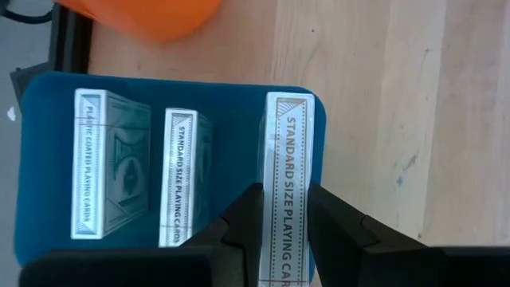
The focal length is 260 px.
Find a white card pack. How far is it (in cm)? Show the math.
Location: (287, 151)
Edge pixels: (262, 188), (307, 191)
Apparent size = sqrt((307 - 262)^2 + (191 - 188)^2) = 45 px
Physical size ≈ 1.7 cm
Distance from the camera = focal length * physical size / apparent size = 260 * 1.7 / 45 = 9.8 cm
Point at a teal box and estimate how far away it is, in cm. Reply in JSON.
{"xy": [48, 159], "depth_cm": 15.7}
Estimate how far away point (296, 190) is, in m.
0.096
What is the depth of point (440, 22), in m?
0.212
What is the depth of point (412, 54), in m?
0.213
